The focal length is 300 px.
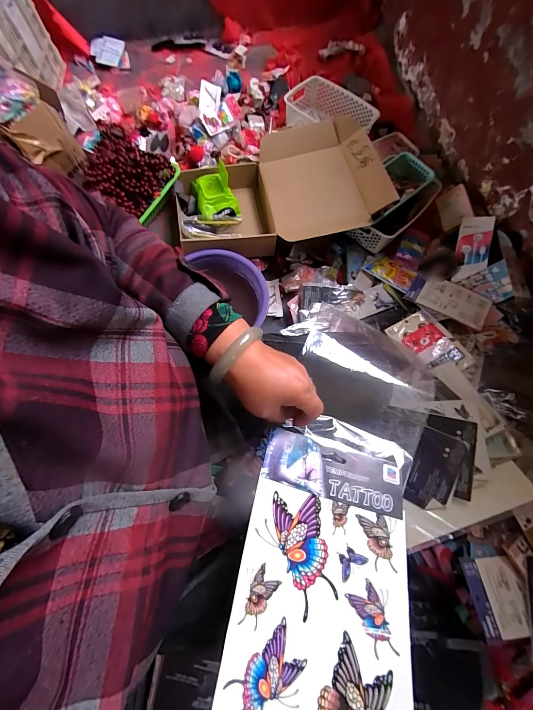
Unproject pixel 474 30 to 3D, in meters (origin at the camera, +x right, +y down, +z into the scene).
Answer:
(0.575, -0.902, 0.828)

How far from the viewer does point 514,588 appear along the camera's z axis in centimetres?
57.4

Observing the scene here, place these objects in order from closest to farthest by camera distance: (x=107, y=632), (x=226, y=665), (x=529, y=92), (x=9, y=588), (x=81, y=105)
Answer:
(x=9, y=588), (x=107, y=632), (x=226, y=665), (x=529, y=92), (x=81, y=105)

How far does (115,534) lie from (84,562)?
0.02 m

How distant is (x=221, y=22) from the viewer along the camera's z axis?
1.28 meters

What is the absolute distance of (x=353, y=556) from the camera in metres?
0.30

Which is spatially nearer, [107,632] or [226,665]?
[107,632]

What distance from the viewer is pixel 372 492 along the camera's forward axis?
12.86 inches

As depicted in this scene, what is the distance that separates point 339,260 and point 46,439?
88.1 cm

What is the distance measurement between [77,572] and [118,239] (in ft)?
0.89

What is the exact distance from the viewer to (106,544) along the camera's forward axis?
186 mm

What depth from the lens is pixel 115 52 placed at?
1247 mm

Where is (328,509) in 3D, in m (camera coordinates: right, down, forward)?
(0.064, 0.160, 0.312)

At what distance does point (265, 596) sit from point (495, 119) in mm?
1187

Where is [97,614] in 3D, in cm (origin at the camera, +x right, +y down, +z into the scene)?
(-10.3, 15.8, 18.2)

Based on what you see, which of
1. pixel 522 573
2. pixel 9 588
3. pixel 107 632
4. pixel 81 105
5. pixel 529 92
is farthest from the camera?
pixel 81 105

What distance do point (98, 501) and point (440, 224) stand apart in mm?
1137

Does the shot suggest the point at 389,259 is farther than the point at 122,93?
No

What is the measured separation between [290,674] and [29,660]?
0.20 metres

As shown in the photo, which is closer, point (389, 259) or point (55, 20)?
point (389, 259)

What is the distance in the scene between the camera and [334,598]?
277mm

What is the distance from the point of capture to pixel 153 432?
21.1 centimetres

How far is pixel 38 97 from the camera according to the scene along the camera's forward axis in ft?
2.60
